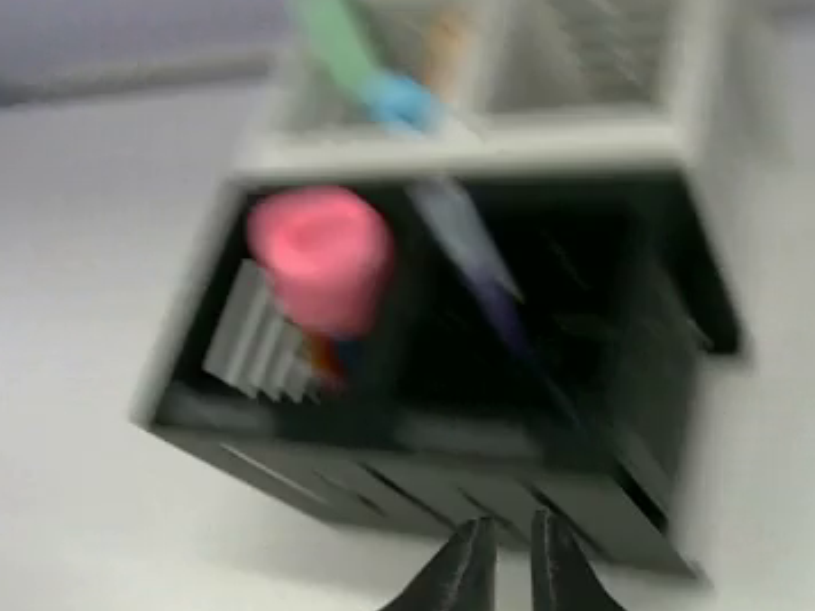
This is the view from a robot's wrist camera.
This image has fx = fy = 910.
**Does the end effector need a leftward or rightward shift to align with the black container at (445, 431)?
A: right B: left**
B

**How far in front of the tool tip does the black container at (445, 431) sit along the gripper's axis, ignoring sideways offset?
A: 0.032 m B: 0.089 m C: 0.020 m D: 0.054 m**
B

